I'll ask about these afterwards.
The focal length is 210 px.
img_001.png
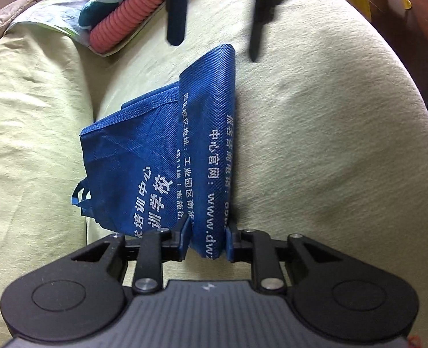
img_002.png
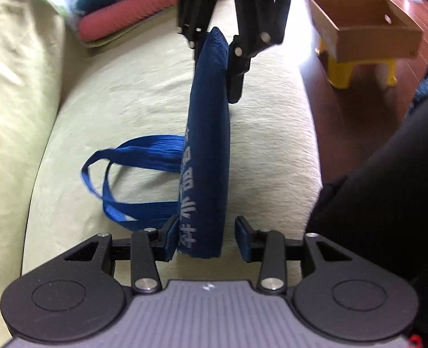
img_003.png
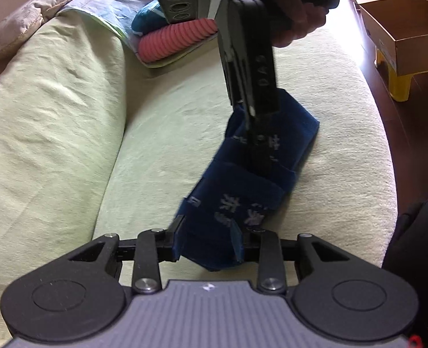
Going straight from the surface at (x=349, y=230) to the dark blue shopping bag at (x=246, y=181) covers 9.5 cm.
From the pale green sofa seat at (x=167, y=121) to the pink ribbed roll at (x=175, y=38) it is 27.9 cm.
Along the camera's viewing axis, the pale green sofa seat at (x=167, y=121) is 38.8 cm out.
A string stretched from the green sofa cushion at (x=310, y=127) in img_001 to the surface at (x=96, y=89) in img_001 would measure 51.5 cm.
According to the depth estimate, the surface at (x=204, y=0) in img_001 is 24.0 cm from the camera.
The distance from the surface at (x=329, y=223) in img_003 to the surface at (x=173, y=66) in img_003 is 52.7 cm.
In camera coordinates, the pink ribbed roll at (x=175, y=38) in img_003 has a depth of 47.9 cm.
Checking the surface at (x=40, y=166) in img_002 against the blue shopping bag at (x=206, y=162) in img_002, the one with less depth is the blue shopping bag at (x=206, y=162) in img_002.
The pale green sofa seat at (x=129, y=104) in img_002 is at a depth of 29.5 cm.
